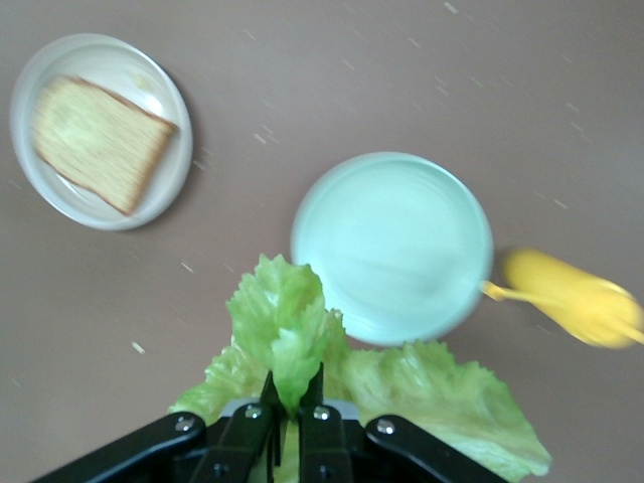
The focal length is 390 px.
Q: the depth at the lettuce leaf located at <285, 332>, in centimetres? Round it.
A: 14 centimetres
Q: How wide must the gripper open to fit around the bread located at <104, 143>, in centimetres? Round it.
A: 15 centimetres
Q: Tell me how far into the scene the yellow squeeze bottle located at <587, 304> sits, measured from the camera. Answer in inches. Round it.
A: 11 inches
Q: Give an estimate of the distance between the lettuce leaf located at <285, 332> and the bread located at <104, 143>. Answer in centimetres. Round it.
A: 38 centimetres
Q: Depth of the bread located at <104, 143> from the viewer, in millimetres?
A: 418 millimetres
